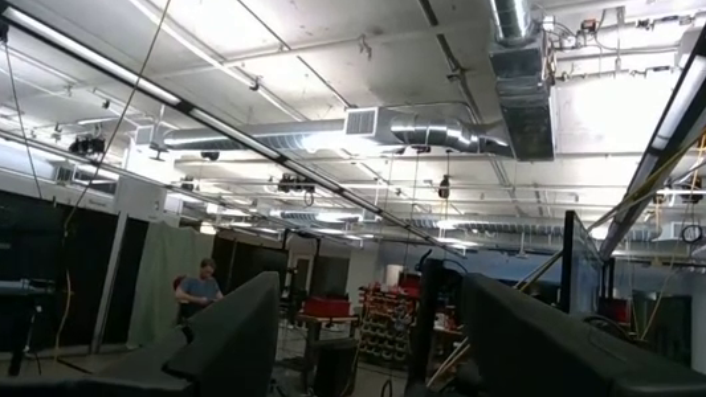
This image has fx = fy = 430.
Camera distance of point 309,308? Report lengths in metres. about 4.319 metres
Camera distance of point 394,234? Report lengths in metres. about 5.413 metres
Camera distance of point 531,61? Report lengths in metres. about 2.490 metres
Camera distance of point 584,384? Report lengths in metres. about 0.063 metres
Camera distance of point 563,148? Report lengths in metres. about 3.849 metres
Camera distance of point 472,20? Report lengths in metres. about 2.669 metres
